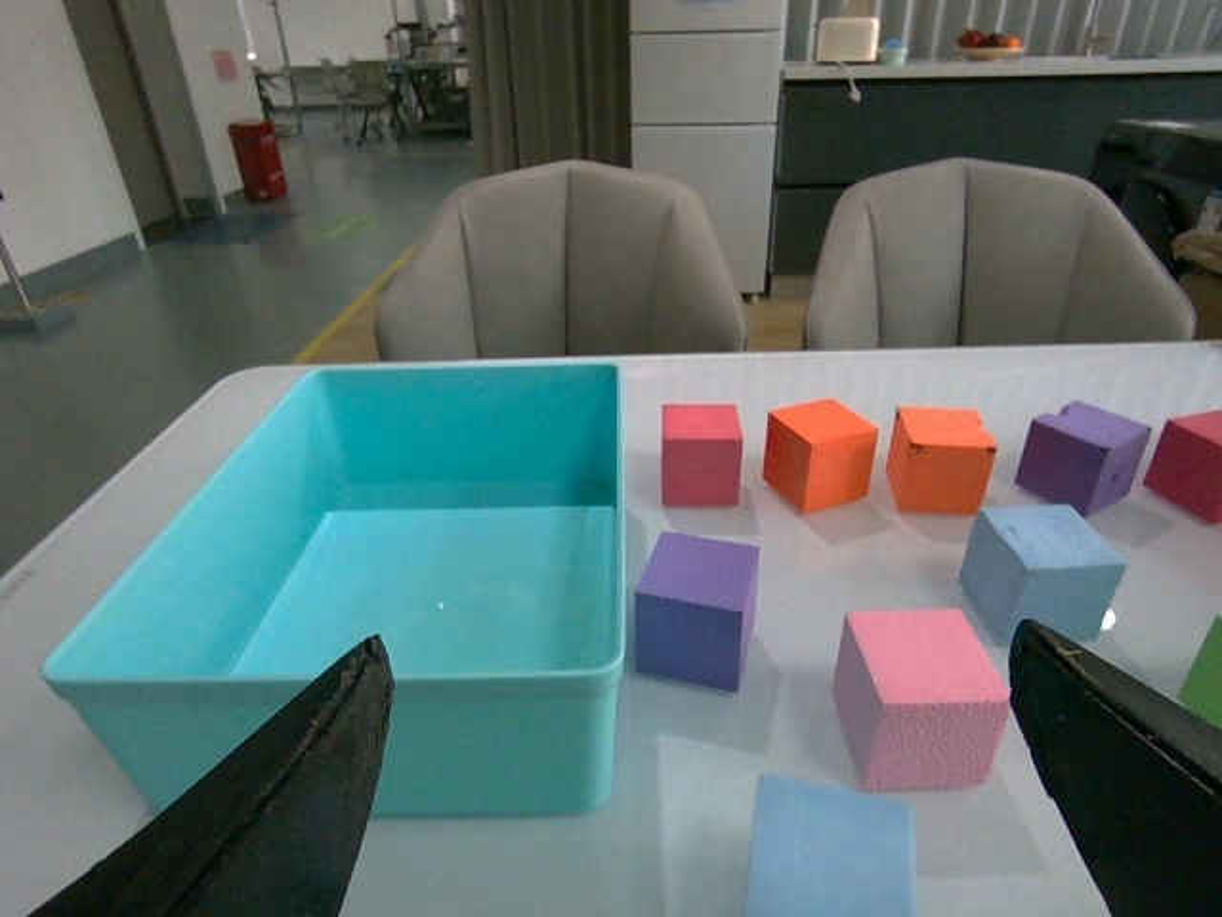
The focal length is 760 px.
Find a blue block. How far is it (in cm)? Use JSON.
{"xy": [829, 845], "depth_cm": 27.3}
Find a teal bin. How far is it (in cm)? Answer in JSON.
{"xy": [434, 507], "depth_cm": 58.1}
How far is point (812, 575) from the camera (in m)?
0.51
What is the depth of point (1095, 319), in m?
0.97
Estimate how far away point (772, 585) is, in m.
0.50
